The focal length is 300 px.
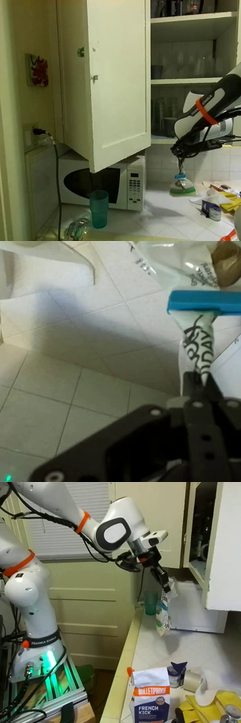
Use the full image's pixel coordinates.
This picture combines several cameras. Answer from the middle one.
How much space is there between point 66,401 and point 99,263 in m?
0.27

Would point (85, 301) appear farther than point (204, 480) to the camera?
Yes

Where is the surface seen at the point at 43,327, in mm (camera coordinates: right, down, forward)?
(-139, -62, 558)

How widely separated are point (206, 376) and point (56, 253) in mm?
320

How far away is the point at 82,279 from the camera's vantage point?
458 mm

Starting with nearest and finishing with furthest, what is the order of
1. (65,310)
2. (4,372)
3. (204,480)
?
1. (204,480)
2. (65,310)
3. (4,372)

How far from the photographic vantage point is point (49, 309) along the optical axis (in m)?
0.52

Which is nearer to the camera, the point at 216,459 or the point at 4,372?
the point at 216,459

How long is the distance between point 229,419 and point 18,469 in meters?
0.44

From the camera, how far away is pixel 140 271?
0.44 metres

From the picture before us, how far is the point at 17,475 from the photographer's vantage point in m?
0.48

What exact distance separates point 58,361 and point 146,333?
0.20 meters

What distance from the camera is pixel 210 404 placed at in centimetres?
13.0

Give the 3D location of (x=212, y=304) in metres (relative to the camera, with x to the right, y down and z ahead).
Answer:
(0.052, -0.032, 0.167)

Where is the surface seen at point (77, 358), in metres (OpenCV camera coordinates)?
(-0.086, -0.005, 0.612)

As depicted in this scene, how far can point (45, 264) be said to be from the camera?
449 mm

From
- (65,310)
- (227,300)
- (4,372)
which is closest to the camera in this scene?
(227,300)

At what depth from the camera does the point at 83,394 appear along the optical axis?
59.6cm

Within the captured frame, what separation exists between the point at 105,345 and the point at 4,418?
0.21 meters

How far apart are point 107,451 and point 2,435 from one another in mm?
456

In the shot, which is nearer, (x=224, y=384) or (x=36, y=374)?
(x=224, y=384)

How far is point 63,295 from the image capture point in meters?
0.49

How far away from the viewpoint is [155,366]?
1.954 feet
